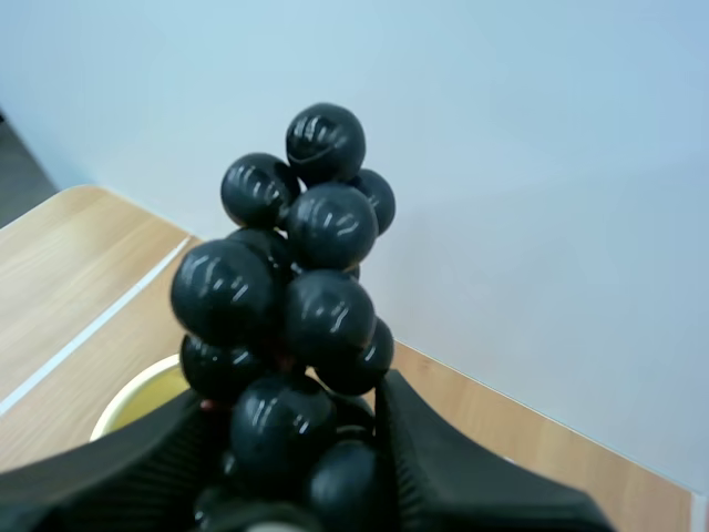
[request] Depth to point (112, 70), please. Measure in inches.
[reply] 16.1 in
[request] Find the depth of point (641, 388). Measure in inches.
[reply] 13.3 in
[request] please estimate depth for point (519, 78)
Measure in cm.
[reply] 22.3 cm
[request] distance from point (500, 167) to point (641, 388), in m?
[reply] 0.222 m
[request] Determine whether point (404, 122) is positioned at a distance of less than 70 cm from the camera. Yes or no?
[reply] Yes
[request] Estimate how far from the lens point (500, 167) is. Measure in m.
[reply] 0.267 m
